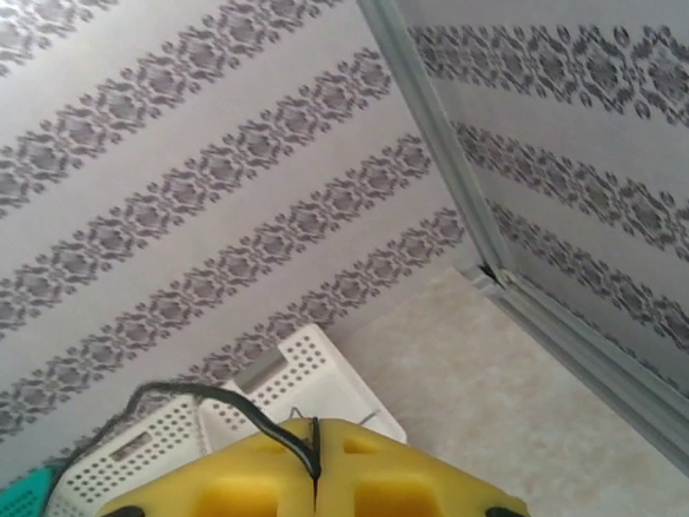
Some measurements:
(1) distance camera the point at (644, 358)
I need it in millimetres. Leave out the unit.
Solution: 620
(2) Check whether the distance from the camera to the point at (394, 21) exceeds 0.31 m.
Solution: Yes.
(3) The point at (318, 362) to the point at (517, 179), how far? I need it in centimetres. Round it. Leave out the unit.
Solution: 38
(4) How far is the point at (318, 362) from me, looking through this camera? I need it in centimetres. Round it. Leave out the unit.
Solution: 81
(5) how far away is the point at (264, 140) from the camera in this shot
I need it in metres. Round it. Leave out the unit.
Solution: 0.72
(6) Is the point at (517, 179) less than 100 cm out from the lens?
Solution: Yes.
